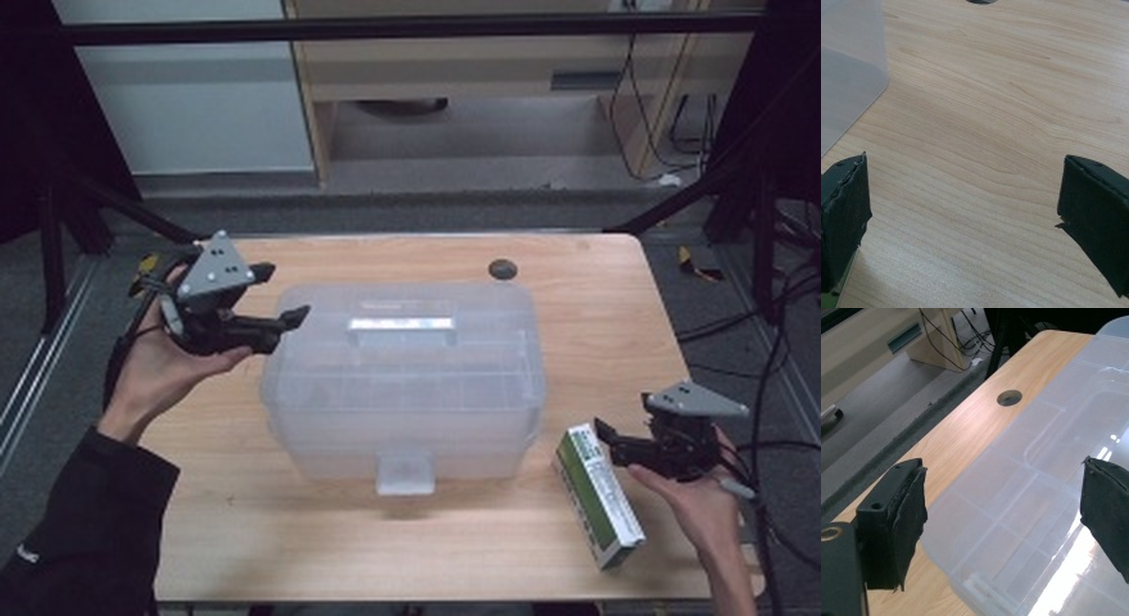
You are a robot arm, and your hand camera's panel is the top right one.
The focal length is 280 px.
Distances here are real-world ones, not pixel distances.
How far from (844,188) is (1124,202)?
71 mm

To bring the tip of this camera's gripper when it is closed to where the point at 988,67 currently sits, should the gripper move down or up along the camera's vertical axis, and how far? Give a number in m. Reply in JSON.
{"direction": "up", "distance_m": 0.090}

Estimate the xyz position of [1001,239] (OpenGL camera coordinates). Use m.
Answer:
(0.015, -0.051, -0.170)

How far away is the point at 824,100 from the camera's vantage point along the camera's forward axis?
0.555ft

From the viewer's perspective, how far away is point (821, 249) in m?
0.058

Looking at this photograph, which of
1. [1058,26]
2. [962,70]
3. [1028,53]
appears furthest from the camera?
[1058,26]

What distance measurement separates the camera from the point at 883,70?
22.3cm

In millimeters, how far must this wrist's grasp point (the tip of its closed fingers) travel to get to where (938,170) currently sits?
84

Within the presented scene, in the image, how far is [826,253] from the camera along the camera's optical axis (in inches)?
2.32

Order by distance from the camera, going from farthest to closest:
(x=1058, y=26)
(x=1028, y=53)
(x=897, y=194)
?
(x=1058, y=26)
(x=1028, y=53)
(x=897, y=194)

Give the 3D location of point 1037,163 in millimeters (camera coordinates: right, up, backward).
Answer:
(44, -7, -208)

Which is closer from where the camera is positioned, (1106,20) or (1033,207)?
(1033,207)

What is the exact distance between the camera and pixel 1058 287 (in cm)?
15.9

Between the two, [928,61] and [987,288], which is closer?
[987,288]

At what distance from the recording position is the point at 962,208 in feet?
0.585

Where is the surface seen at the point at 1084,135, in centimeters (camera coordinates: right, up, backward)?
(8.5, 1.5, -23.2)

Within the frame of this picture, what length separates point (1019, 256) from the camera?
16.6 cm

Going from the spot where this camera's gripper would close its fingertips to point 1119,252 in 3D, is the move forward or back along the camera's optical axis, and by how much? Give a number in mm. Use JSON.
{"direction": "back", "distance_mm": 37}

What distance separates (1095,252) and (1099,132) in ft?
0.555

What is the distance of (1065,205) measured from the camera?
100 mm

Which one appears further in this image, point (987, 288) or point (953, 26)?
point (953, 26)

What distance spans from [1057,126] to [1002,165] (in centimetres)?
6.4

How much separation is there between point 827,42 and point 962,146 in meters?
0.112

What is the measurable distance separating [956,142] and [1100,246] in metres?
0.141

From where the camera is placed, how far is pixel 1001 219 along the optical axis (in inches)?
6.99

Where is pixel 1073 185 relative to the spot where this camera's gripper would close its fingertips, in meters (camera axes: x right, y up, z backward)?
(0.037, -0.004, 0.017)

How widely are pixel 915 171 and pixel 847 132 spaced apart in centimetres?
6.4
